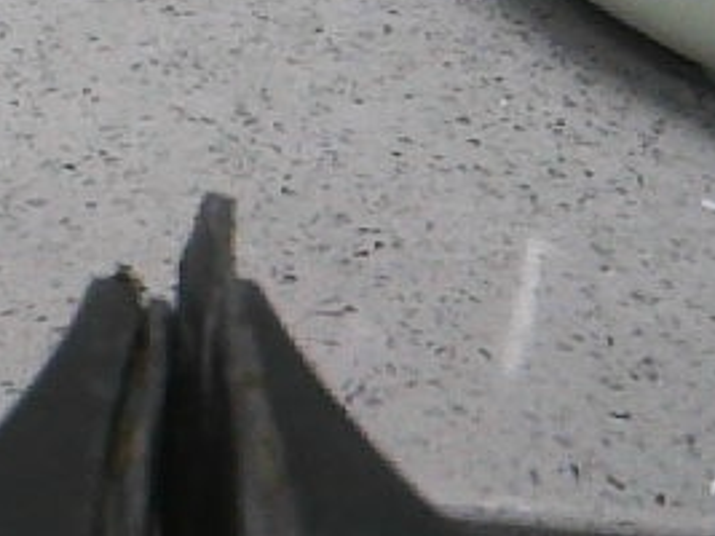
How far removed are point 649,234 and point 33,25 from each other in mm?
127

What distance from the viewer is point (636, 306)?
234 millimetres

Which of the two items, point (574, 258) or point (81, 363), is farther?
point (574, 258)

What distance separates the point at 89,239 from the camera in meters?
0.215

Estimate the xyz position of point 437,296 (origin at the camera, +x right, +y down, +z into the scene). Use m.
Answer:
(0.013, 0.004, 0.224)

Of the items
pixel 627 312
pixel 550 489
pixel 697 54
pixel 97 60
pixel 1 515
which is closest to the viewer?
pixel 1 515

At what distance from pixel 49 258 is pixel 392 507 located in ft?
0.464

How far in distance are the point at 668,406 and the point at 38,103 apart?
0.397 ft

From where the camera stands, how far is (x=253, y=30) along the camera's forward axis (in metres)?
0.280

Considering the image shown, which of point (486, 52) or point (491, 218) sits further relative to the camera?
point (486, 52)

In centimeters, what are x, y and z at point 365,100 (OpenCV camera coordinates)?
(0.2, -3.4, 26.7)

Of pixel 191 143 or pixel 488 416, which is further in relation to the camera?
pixel 191 143

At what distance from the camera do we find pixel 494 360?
8.47 inches

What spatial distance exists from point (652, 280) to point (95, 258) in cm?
9.7

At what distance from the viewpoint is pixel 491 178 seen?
255 millimetres

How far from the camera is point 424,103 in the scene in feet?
0.890

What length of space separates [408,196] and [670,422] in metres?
0.060

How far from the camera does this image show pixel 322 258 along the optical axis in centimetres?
22.5

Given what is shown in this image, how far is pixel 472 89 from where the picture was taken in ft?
0.919

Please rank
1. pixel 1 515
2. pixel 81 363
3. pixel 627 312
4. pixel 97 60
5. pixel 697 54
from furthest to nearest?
pixel 697 54 > pixel 97 60 > pixel 627 312 > pixel 81 363 > pixel 1 515

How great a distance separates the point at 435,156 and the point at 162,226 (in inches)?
2.40

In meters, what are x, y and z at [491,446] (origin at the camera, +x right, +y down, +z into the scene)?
(0.019, 0.025, 0.201)

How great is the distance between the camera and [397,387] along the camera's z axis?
8.09 inches
